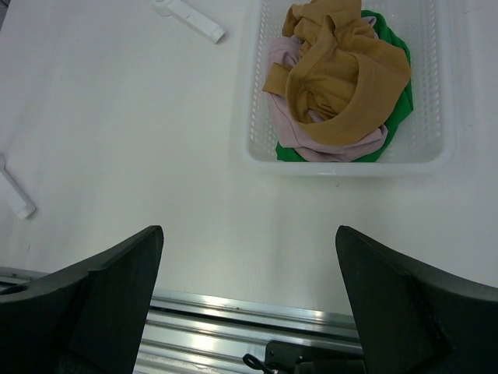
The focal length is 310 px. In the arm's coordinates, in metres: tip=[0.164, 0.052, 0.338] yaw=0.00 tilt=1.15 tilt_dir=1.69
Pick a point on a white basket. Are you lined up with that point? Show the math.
White basket: at (424, 142)
Going straight down, the gripper lands at: (308, 259)
Gap right in the image ≈ 0.166 m
Gap up in the image ≈ 0.146 m
Image right, in the arm's axes = (cos(yaw), sin(yaw)) = (cos(0.00), sin(0.00)) = (1.000, 0.000)
Image up, in the arm's axes = (-sin(yaw), cos(yaw)) = (0.000, 1.000)
Move = gap right * image right + gap up * image up = 0.166 * (1.000, 0.000) + 0.146 * (0.000, 1.000) = (0.166, 0.146) m
New position = tip + move = (0.164, 0.052) + (0.166, 0.146) = (0.330, 0.198) m
Distance to move = sqrt(0.166^2 + 0.146^2) = 0.221 m
Lined up (within 0.02 m)? 0.221 >= 0.02, so no
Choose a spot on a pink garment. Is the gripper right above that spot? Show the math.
Pink garment: at (284, 48)
Going straight down, the gripper lands at: (308, 259)
Gap right in the image ≈ -0.009 m
Gap up in the image ≈ 0.296 m
Image right, in the arm's axes = (cos(yaw), sin(yaw)) = (cos(0.00), sin(0.00)) = (1.000, 0.000)
Image up, in the arm's axes = (-sin(yaw), cos(yaw)) = (0.000, 1.000)
Move = gap right * image right + gap up * image up = -0.009 * (1.000, 0.000) + 0.296 * (0.000, 1.000) = (-0.009, 0.296) m
New position = tip + move = (0.164, 0.052) + (-0.009, 0.296) = (0.155, 0.348) m
Distance to move = sqrt((-0.009)^2 + 0.296^2) = 0.296 m
Lined up (within 0.02 m)? 0.296 >= 0.02, so no
